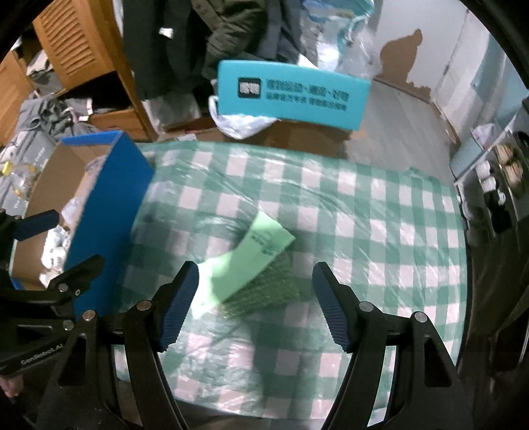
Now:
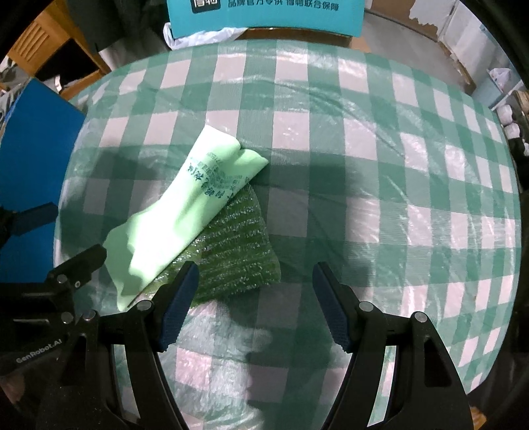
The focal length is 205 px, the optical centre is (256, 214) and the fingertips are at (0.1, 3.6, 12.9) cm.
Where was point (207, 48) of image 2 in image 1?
[259, 151]
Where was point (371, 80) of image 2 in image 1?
[357, 186]
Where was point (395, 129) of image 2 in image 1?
[367, 217]
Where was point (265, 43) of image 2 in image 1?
[297, 155]
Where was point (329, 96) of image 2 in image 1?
[330, 198]
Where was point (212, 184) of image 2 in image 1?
[266, 247]
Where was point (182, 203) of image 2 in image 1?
[249, 257]
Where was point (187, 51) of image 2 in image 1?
[244, 148]
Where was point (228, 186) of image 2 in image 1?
[275, 250]
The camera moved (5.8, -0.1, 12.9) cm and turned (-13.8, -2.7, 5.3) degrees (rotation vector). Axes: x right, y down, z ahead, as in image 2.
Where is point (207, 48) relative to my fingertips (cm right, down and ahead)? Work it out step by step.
In image 1: (259, 151)
Lens distortion: too large to triangulate
Estimated depth ≈ 16.1 cm
Right of the camera ≈ -5.2 cm
Down from the camera ≈ -17.8 cm
From the fingertips = (right, down, depth) - fingertips = (-5.2, -17.8, 16.1) - (0.1, 3.6, 12.9) = (-5.3, -21.4, 3.2) cm
Between the fingers? no
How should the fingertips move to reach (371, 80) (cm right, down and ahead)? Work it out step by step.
In image 1: (357, 186)
Lens distortion: too large to triangulate
Estimated depth ≈ 14.3 cm
Right of the camera ≈ 11.1 cm
Down from the camera ≈ -12.9 cm
From the fingertips = (right, down, depth) - fingertips = (11.1, -12.9, 14.3) - (0.1, 3.6, 12.9) = (11.0, -16.5, 1.4) cm
Between the fingers? no
